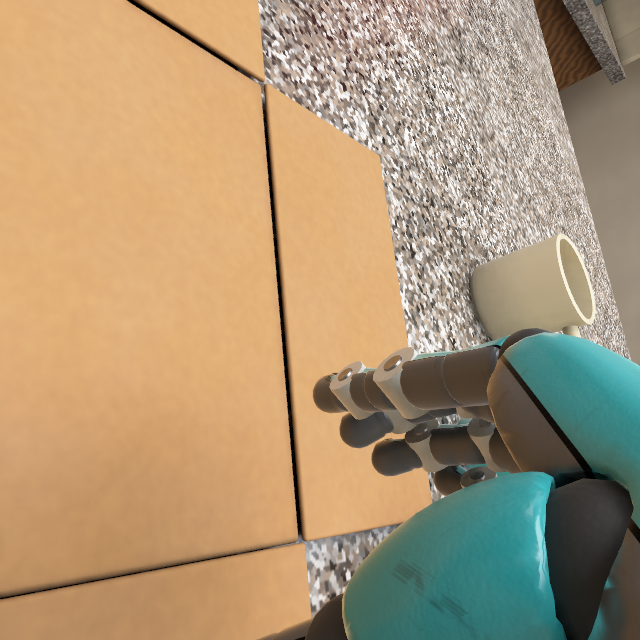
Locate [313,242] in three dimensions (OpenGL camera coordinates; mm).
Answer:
(-3, 38, -280)

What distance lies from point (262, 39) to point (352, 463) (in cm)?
23.4

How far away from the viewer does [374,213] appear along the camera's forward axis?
0.334 metres

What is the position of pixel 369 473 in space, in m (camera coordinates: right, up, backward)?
(0.023, -0.072, -0.263)

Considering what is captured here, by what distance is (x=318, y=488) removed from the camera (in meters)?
0.235

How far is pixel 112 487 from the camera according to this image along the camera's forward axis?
172 mm

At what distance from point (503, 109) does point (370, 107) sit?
1.079 ft

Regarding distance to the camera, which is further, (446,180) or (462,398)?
(446,180)

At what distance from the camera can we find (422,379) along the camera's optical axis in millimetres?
102

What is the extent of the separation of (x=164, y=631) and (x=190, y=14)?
0.248 meters

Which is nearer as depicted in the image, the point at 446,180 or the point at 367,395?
the point at 367,395

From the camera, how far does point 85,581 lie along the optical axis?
15.9 cm

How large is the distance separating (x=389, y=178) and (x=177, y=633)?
0.302m

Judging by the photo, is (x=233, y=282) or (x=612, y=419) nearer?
(x=612, y=419)

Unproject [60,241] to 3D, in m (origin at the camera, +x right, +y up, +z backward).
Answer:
(-0.083, 0.025, -0.181)

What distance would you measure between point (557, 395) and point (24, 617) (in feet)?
0.470

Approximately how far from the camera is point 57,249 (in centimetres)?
17.9

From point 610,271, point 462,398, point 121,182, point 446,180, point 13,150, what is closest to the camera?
point 462,398

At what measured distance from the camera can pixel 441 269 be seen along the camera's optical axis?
0.409m

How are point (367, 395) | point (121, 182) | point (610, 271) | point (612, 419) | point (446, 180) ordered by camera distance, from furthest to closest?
1. point (610, 271)
2. point (446, 180)
3. point (121, 182)
4. point (367, 395)
5. point (612, 419)

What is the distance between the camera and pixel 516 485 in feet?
0.188

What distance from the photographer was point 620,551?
0.048 meters

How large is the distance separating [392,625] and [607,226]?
106.92 inches
